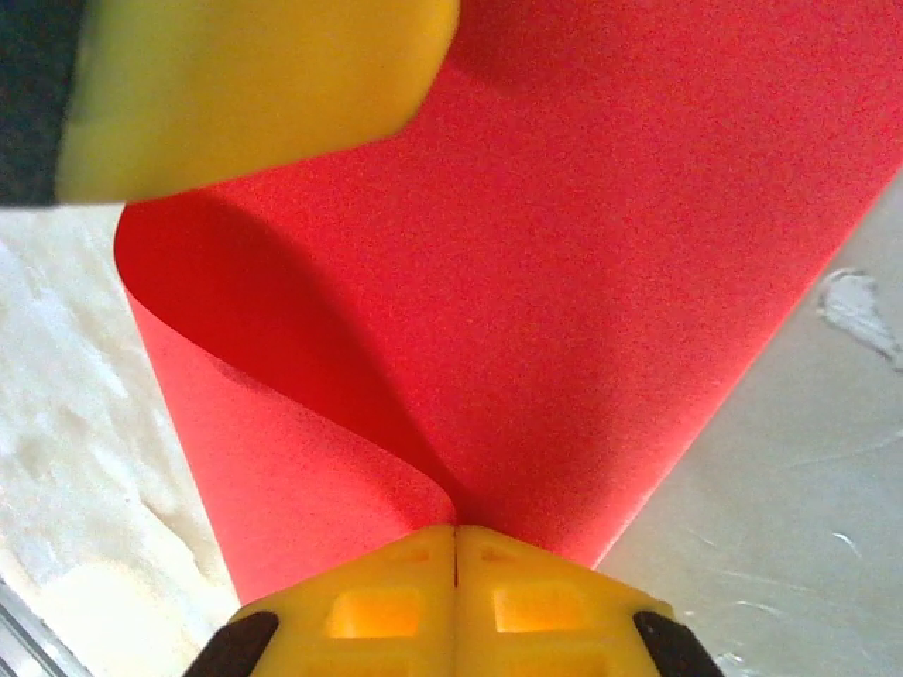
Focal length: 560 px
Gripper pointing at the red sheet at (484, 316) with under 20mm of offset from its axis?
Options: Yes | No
No
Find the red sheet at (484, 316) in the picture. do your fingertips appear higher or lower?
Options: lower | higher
lower
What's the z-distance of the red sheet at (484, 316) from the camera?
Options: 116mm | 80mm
80mm
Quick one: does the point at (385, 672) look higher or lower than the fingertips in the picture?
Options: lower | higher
lower
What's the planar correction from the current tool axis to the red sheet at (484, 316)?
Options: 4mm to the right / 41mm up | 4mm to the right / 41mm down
4mm to the right / 41mm up
